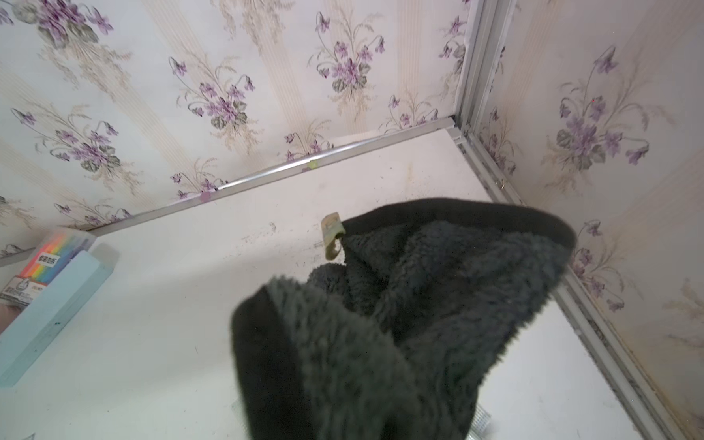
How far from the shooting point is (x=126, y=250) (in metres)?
0.477

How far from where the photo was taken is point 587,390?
30.8 cm

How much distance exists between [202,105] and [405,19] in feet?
1.139

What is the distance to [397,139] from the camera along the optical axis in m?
0.537

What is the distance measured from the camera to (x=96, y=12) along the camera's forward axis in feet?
1.038

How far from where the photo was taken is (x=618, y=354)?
35.1cm

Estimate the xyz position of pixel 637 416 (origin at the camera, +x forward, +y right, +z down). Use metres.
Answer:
(0.309, 0.320, 0.206)

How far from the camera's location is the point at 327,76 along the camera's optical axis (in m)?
0.447

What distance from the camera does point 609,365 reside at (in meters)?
0.333

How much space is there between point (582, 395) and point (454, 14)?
50.7 centimetres

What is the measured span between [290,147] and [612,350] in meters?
0.578

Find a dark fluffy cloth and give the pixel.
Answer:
[415, 312]

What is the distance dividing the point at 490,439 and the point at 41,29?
27.45 inches

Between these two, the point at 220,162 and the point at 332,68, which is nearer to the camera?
the point at 332,68

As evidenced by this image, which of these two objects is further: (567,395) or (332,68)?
(332,68)

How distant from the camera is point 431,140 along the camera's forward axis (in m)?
0.516

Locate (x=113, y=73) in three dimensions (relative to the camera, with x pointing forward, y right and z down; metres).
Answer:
(0.365, -0.341, -0.195)
